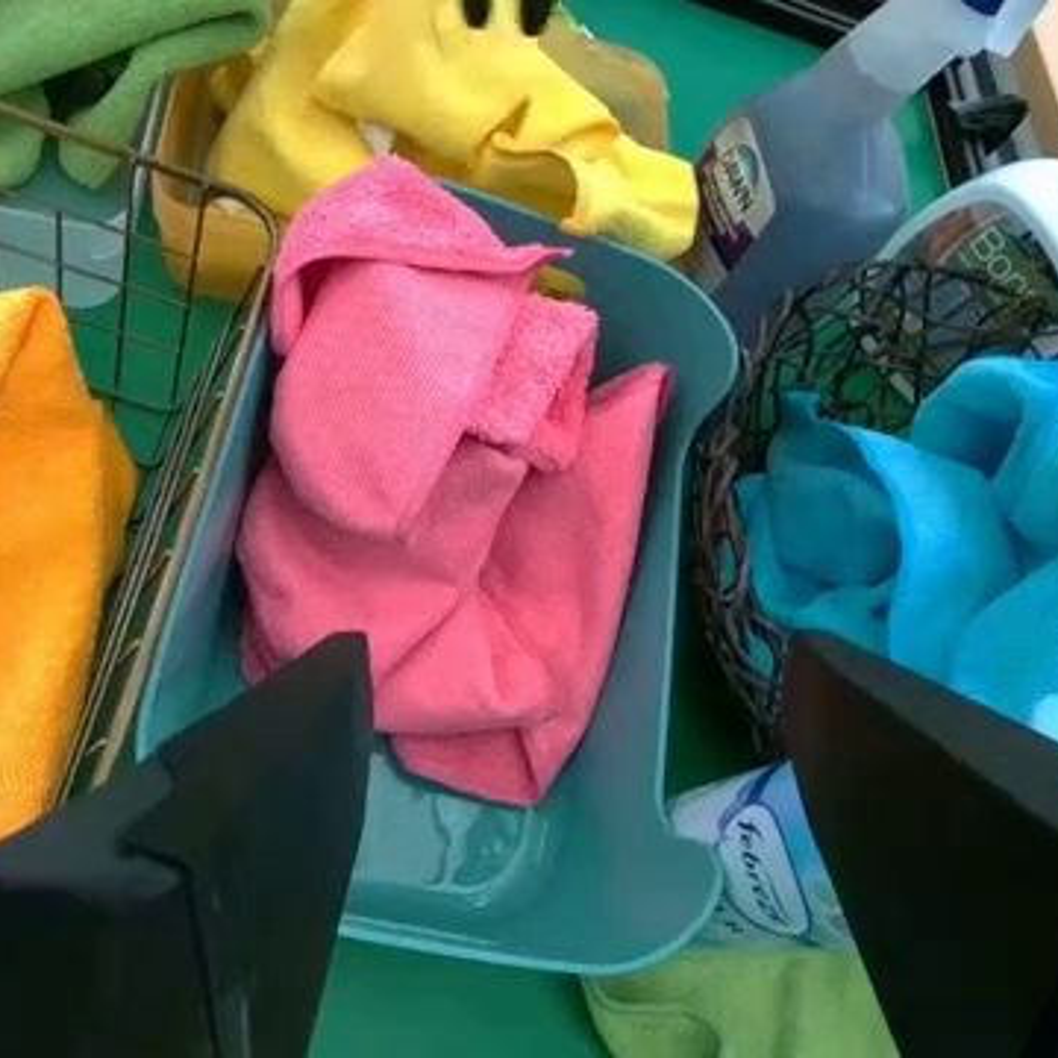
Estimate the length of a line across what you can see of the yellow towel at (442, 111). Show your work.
Real size ≈ 19.4 cm
Endpoints: (216, 85), (621, 133)
Size in pixels = √((621 − 216)² + (133 − 85)²) = 408 px
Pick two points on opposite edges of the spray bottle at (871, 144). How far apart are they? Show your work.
Real size ≈ 7.7 cm
Endpoints: (815, 65), (907, 194)
Size in pixels = √((907 − 815)² + (194 − 65)²) = 158 px
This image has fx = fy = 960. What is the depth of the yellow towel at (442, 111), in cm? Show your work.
Depth = focal length × real size / size in pixels = 960 × 19.4 / 408 = 45.6 cm
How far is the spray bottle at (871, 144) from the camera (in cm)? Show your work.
Depth = focal length × real size / size in pixels = 960 × 7.7 / 158 = 46.8 cm
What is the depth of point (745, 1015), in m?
0.405
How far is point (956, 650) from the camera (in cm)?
36.5
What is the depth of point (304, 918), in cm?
8.0
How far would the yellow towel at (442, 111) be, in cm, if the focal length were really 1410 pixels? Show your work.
Depth = focal length × real size / size in pixels = 1410 × 19.4 / 408 = 67.0 cm
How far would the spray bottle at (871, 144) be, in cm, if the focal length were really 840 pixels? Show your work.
Depth = focal length × real size / size in pixels = 840 × 7.7 / 158 = 40.9 cm
